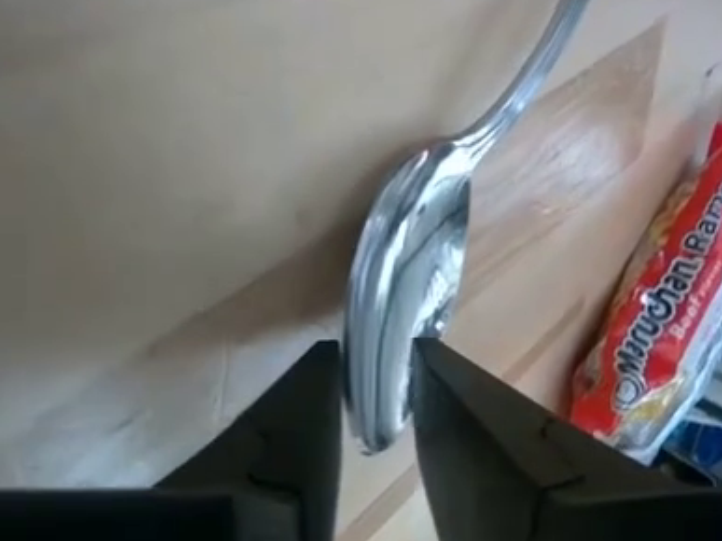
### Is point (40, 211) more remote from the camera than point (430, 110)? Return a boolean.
false

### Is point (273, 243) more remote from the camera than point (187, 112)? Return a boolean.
true

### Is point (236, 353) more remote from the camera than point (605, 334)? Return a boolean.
false

